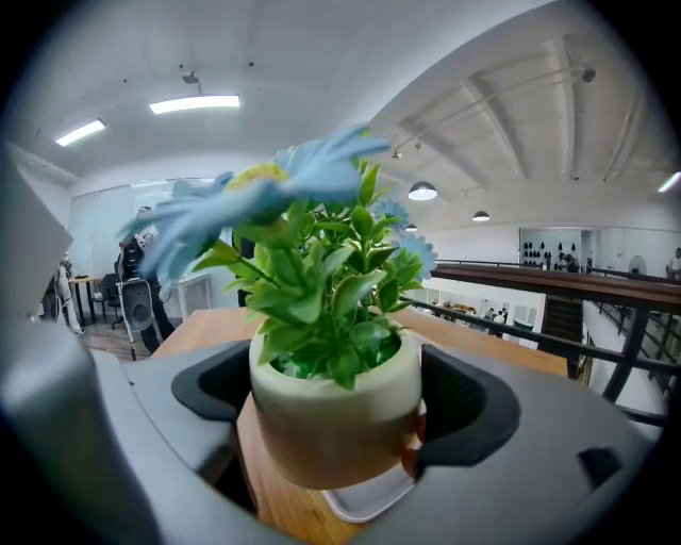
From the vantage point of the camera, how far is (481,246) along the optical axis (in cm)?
477.6

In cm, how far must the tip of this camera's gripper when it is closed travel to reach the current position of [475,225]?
711.1

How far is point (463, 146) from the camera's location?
8.738 feet

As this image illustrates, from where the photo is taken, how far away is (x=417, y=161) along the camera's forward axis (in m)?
3.514

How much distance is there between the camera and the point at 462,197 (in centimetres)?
486.8

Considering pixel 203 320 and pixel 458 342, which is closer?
pixel 458 342

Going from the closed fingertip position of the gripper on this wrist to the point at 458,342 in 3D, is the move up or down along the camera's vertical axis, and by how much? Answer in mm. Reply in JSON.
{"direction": "down", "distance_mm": 180}

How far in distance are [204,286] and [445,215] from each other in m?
7.874

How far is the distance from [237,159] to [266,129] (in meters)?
0.843

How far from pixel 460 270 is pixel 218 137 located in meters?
3.977

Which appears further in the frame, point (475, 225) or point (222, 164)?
point (475, 225)

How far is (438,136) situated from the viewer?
2574 mm

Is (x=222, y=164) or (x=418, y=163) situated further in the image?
(x=418, y=163)

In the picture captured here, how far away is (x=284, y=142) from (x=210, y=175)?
155.9cm

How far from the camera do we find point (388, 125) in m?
1.082

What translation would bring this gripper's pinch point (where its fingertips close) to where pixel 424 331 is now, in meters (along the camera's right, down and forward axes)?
(0.309, 0.170, 0.398)

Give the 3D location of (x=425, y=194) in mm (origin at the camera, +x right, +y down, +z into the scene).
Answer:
(1559, -1325, 2536)

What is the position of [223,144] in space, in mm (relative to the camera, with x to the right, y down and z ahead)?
(-2118, -2304, 2166)

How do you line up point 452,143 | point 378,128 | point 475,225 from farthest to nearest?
point 475,225, point 452,143, point 378,128

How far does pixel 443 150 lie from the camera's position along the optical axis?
2.958 meters

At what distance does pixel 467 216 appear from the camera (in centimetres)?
491.4

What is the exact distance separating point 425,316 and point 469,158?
488.3 cm

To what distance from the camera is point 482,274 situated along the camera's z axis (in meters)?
0.544

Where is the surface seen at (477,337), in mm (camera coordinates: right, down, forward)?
(470, 236, 419)

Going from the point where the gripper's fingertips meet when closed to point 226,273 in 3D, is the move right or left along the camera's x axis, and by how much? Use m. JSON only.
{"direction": "left", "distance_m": 1.941}

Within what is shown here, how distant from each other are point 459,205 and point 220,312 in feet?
23.932

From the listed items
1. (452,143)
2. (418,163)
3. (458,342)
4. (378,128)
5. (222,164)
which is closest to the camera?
(458,342)
